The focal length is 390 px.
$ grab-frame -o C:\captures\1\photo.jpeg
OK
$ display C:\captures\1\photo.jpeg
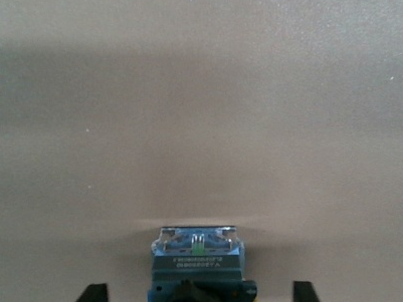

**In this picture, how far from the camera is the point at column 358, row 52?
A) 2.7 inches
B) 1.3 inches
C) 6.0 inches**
C) 6.0 inches

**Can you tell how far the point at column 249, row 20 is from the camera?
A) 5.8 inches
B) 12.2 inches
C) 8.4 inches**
A) 5.8 inches

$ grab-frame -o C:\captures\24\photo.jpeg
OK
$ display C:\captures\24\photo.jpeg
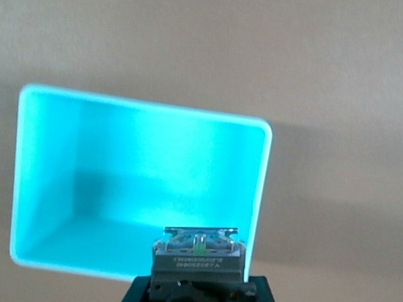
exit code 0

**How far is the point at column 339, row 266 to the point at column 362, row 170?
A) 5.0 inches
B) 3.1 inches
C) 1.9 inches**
B) 3.1 inches

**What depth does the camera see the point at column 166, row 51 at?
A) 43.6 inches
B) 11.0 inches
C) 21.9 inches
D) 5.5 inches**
B) 11.0 inches

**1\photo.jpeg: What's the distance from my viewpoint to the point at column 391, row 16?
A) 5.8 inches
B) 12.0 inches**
A) 5.8 inches

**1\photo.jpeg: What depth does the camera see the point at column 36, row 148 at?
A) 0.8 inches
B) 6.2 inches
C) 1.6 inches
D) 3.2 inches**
B) 6.2 inches

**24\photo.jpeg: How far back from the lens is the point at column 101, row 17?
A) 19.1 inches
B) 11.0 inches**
B) 11.0 inches

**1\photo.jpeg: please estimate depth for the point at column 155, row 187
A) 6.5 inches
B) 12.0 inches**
A) 6.5 inches

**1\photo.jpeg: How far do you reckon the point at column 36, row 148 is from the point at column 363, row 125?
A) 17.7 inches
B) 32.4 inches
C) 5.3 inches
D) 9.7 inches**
C) 5.3 inches

